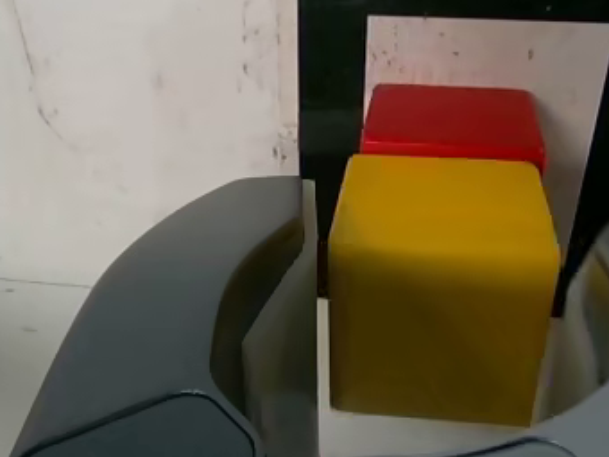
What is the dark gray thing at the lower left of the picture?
A gripper finger
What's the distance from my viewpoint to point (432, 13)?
About 18.0 cm
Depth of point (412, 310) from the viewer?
About 11.7 cm
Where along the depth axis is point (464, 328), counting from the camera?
About 11.6 cm
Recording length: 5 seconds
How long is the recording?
5 seconds
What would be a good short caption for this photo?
Gripper reaching around a colored block
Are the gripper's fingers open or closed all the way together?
They are open, with a gap between them.
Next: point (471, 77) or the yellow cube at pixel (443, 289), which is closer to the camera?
The yellow cube at pixel (443, 289)
